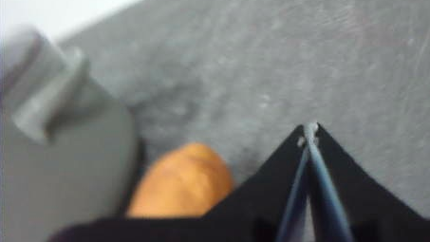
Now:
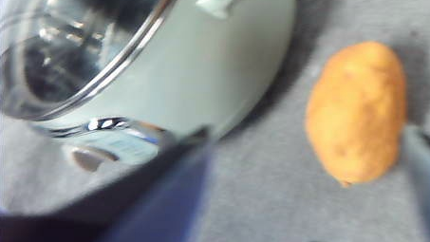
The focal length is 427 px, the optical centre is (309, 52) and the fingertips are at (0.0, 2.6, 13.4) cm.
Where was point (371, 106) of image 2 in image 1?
[186, 188]
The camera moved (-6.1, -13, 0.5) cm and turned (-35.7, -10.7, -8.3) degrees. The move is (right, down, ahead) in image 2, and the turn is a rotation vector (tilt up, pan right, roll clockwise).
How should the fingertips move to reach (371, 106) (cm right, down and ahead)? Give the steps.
In image 1: (186, 188)
Lens distortion: small
With the camera's turn undone = (186, 188) rotated by (35.7, 10.7, 8.3) degrees = (272, -100)
Parallax in y = -100 − 106 = -206 px
Pixels from centre = -100 − 52 = -152 px
Depth = (focal length × move down − pixels from centre × move ahead) / parallax = (427 × (-13) − (-152) × 0.5) / (-206) = (-5551 − (-76)) / (-206) = -5475 / (-206) = 26.6 cm
Right of the camera = (x − centre x) × depth / focal length = (371 − 309) × 26.6 / 427 = 3.9 cm
Down from the camera = (y − centre y) × depth / focal length = (106 − 52) × 26.6 / 427 = 3.4 cm
From the fingertips = (right, down, depth) − fingertips = (3.9, 3.4, 26.6) − (0.0, 2.6, 13.4) = (3.9, 0.8, 13.2) cm
Between the fingers? no
